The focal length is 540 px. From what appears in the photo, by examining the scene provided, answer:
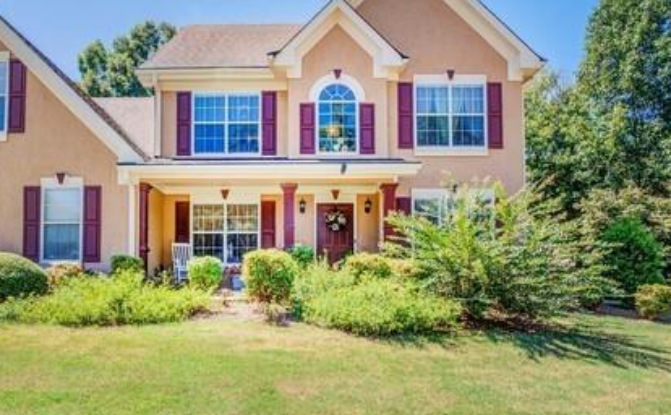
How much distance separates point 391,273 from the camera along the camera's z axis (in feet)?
39.6

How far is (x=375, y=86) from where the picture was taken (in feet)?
51.9

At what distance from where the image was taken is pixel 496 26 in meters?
16.2

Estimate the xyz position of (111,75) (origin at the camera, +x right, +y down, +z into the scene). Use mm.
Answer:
(-15119, -8901, 34887)

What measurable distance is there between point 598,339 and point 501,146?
750 cm

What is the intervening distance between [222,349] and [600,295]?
27.4 ft

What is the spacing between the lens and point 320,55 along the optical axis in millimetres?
15626

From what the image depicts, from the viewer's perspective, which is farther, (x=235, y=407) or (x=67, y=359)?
(x=67, y=359)

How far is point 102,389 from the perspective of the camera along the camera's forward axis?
632 centimetres

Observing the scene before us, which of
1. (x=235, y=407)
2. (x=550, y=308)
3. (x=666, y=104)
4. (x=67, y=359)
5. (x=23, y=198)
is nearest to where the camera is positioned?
(x=235, y=407)

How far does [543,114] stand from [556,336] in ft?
56.6

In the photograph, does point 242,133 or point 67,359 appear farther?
point 242,133

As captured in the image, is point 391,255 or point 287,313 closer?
point 287,313

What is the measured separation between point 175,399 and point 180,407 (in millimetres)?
250

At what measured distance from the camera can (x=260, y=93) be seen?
1596 cm

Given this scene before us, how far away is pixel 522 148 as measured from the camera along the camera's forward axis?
54.4 feet

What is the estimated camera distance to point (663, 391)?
24.6ft

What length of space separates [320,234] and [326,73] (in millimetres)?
4732

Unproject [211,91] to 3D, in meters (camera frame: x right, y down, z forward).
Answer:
(-3.72, -3.48, 15.86)

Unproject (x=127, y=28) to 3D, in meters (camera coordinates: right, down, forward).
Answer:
(-14.30, -12.31, 35.50)

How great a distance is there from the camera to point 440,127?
16.4 meters

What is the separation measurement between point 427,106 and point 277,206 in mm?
5343

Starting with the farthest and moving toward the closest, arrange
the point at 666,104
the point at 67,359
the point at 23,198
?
the point at 666,104
the point at 23,198
the point at 67,359
